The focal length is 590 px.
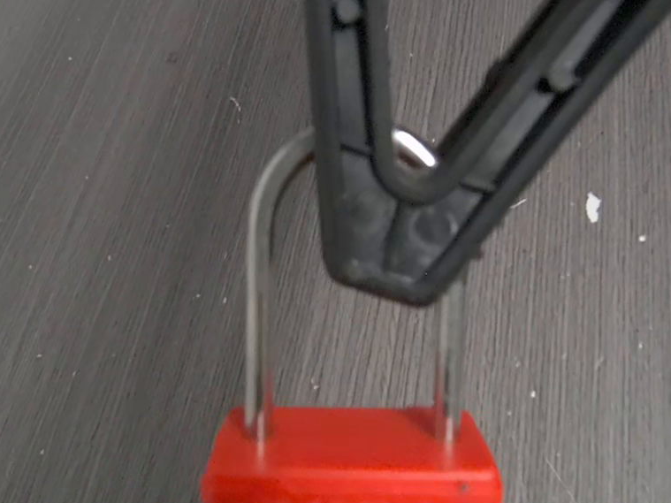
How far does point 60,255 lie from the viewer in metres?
0.32

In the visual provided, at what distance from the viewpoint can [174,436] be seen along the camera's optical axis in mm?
253

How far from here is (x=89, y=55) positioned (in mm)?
383

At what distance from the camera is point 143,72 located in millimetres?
362

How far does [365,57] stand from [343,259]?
23 millimetres

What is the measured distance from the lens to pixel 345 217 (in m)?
0.07

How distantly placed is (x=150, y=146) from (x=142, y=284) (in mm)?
81

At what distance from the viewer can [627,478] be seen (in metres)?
0.20

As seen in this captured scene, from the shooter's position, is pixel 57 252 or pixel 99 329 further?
pixel 57 252

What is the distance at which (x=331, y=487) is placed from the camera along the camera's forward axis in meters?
0.08

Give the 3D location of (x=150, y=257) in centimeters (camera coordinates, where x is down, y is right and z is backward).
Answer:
(0.3, -9.2, -29.8)

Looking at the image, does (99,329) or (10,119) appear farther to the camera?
(10,119)

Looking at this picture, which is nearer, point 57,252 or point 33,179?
point 57,252

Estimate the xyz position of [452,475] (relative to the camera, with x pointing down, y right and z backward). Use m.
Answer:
(0.027, 0.015, -0.078)

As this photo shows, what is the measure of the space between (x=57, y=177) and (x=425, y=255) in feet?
1.04

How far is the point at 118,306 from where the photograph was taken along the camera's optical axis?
0.952 ft

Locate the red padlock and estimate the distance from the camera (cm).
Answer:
(350, 473), 7.8 cm

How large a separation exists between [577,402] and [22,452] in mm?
238
